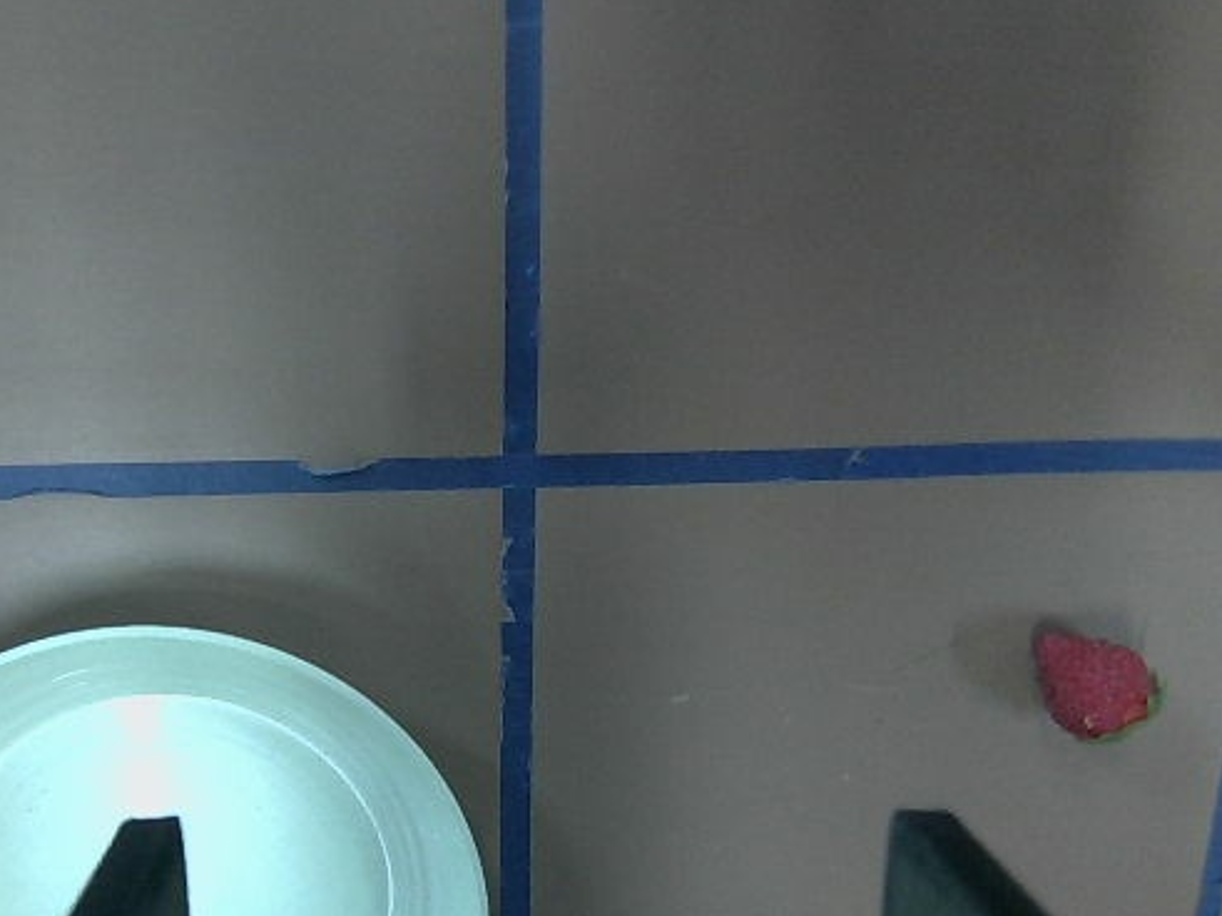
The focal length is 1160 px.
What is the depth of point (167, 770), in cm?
34.9
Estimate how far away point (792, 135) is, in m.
0.321
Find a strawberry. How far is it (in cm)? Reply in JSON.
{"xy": [1096, 685], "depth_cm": 34.4}
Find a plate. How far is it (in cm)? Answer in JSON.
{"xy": [334, 867], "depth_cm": 36.1}
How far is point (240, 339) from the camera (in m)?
0.325
